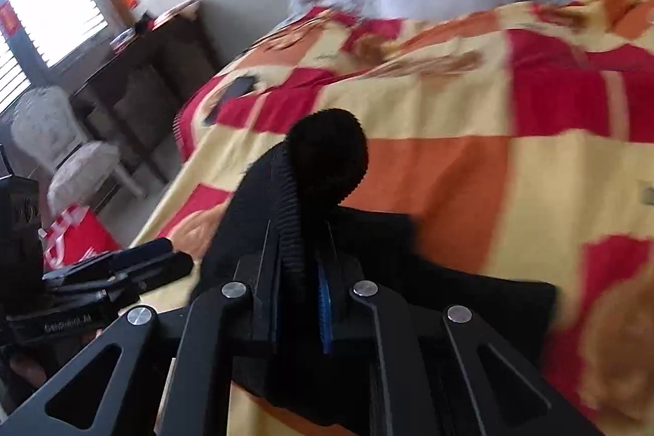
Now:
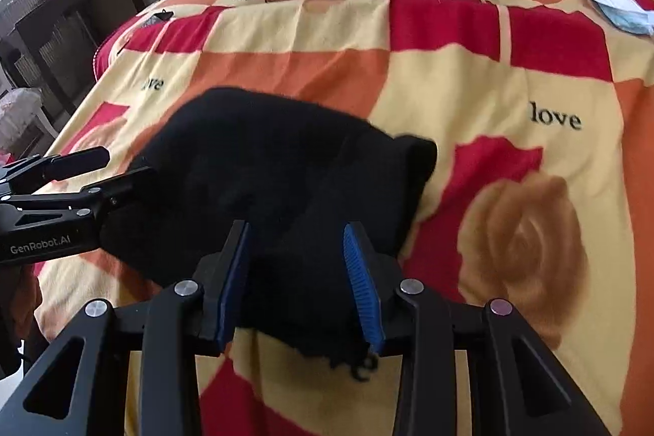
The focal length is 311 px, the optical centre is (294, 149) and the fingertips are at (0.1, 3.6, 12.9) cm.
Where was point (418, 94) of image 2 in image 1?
[547, 188]
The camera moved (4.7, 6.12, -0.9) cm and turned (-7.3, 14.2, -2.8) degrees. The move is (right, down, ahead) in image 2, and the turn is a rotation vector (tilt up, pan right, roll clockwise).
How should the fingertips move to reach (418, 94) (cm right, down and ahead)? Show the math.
Same point in image 1: (547, 188)
Lens distortion: too large to triangulate
Depth ≈ 24.9 cm
Right of the camera ≈ 10.6 cm
Down from the camera ≈ -4.7 cm
From the fingertips = (right, down, depth) − fingertips = (10.6, -4.7, 24.9) − (0.1, 3.6, 12.9) = (10.5, -8.3, 12.0) cm
If I closed now, would that point be between the fingertips? no
